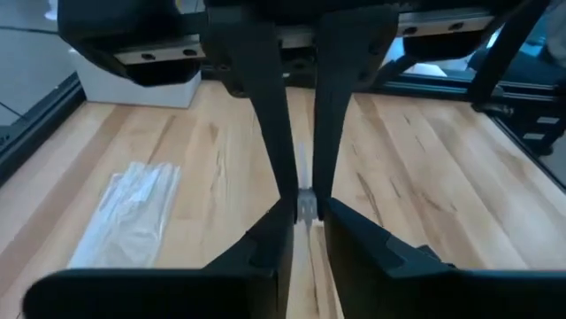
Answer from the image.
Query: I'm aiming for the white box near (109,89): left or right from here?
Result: left
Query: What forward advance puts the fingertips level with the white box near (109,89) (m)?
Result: 0.350
